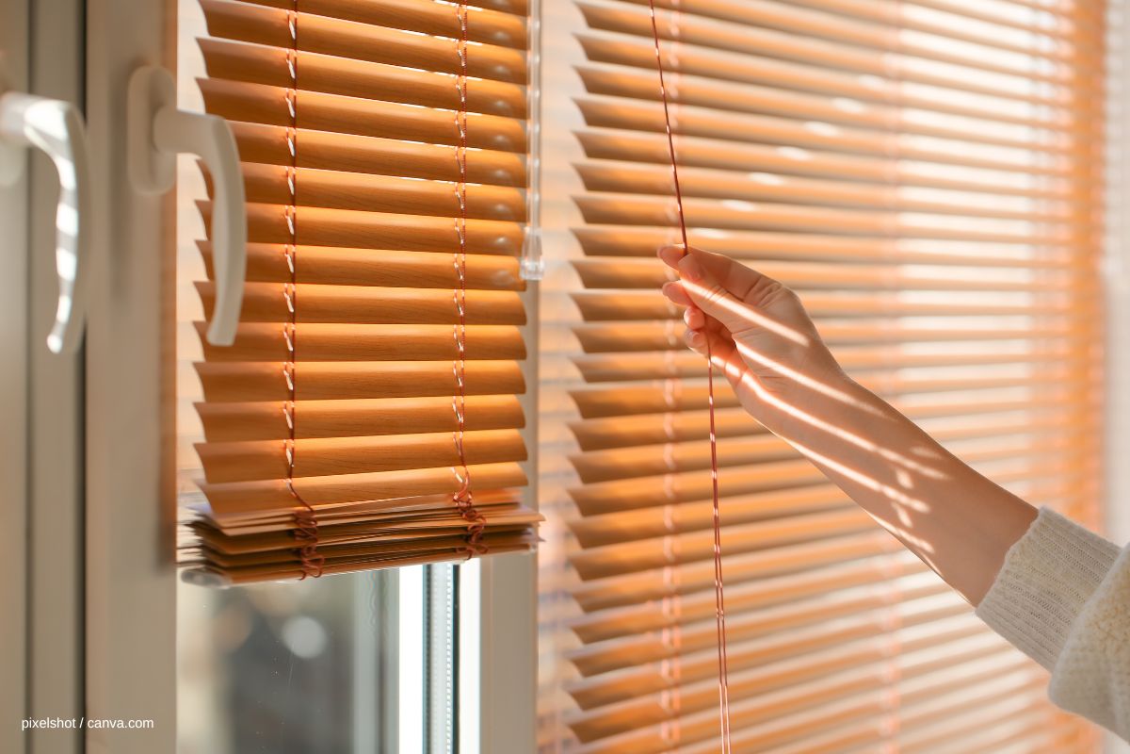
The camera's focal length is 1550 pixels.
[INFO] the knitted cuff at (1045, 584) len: 0.083 metres
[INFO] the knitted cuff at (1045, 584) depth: 0.944 metres
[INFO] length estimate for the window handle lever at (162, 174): 0.157 metres
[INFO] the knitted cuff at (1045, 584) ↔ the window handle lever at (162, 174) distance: 0.584 metres
